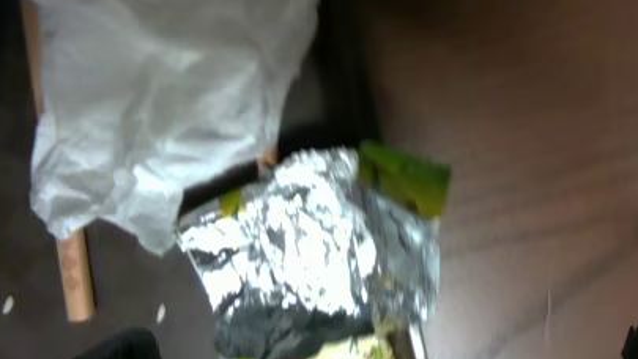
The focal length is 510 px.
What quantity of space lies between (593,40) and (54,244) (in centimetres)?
19.3

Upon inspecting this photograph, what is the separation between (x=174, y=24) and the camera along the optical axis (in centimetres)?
13.8

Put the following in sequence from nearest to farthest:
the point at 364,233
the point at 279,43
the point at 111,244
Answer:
the point at 279,43 → the point at 364,233 → the point at 111,244

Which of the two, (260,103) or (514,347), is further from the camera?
(514,347)

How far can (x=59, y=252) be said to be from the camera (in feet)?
0.577

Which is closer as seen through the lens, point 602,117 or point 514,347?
point 602,117

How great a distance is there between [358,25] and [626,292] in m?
0.145

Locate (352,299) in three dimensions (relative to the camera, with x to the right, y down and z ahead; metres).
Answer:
(0.011, 0.039, 0.168)

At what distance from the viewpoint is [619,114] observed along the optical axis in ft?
0.555

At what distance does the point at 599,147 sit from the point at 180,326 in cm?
16.2

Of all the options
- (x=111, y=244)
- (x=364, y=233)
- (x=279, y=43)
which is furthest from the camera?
(x=111, y=244)

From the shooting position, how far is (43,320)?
0.613 feet

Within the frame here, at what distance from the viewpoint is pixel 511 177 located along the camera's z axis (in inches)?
6.92

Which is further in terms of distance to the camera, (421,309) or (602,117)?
(602,117)

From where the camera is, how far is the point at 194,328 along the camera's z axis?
0.613ft

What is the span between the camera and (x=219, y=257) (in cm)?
16.7

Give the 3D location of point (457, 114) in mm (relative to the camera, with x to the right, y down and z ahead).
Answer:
(48, -22, 170)

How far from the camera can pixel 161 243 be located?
0.558 feet

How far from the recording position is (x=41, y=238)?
18.1 centimetres

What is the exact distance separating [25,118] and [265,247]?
84mm

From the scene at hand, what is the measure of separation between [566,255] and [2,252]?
0.640 feet

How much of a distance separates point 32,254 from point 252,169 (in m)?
0.079

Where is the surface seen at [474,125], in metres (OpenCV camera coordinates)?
(0.054, -0.019, 0.171)
